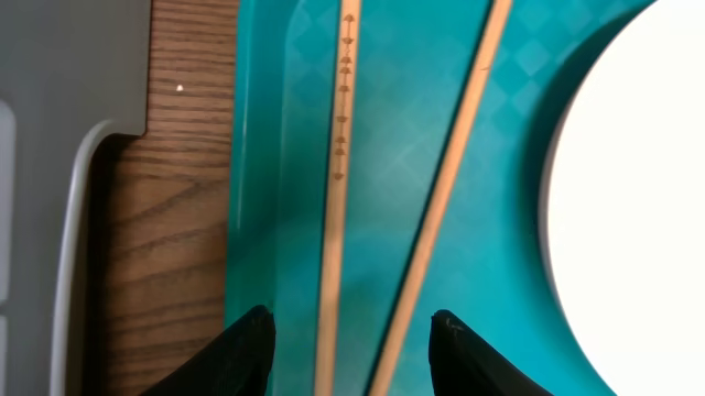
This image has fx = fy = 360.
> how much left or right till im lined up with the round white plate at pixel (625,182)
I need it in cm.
11.0 centimeters right or so.
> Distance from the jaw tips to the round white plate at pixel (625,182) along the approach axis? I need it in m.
About 0.061 meters, forward only.
